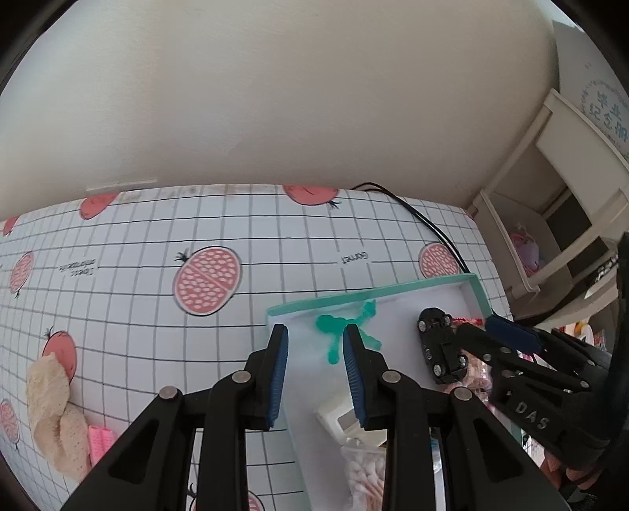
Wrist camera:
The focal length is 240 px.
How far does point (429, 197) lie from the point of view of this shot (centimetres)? Approximately 40.8 centimetres.
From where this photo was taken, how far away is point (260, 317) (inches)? Approximately 7.8 inches.
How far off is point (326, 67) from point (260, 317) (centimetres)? Approximately 28.5 centimetres.
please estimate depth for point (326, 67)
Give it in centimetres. Approximately 21.0 centimetres.
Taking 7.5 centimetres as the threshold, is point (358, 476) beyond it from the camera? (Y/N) Y.
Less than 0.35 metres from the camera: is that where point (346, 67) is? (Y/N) Y.
